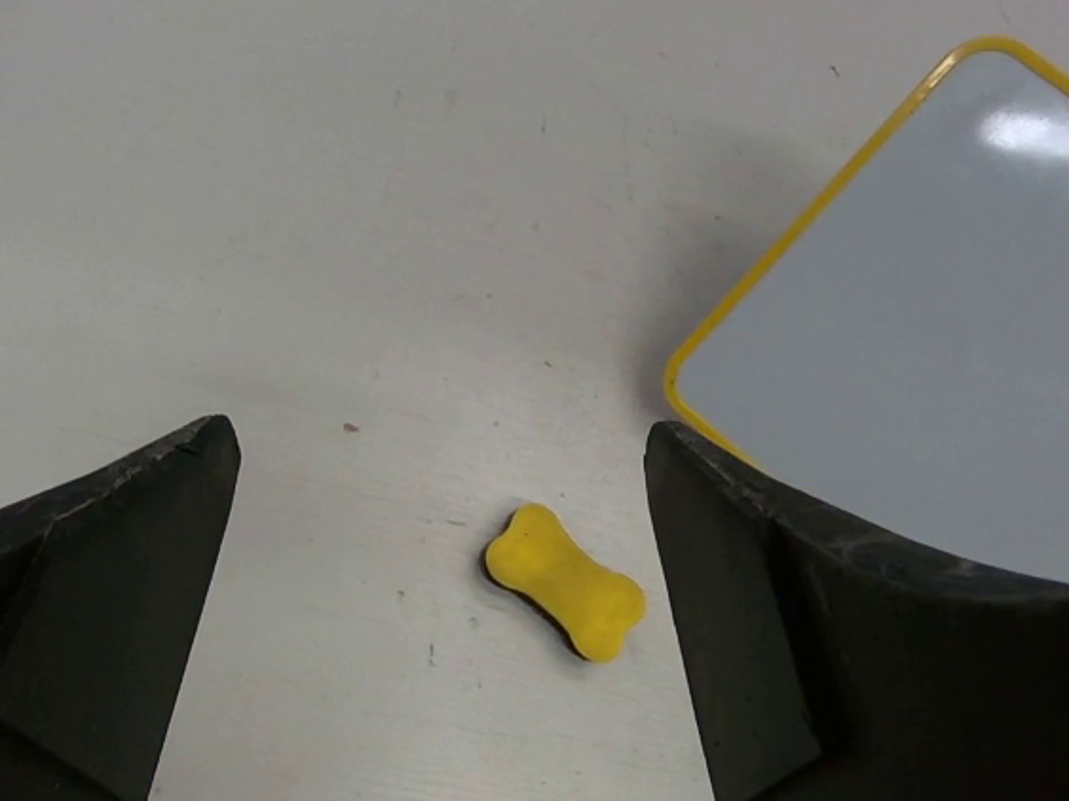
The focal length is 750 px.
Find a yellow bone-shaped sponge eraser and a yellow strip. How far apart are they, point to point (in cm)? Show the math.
Yellow bone-shaped sponge eraser: pixel (536, 558), depth ≈ 33.2 cm
Yellow strip: pixel (995, 42), depth ≈ 30.8 cm
Gap across the image ≈ 29.2 cm
Depth gap = 33.2 - 30.8 = 2.4 cm
Straight-line distance = sqrt(gap across the image^2 + depth gap^2) = sqrt(29.2^2 + 2.4^2) = 29.3 cm
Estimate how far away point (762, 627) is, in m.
0.092
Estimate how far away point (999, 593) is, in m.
0.062
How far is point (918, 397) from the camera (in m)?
0.334
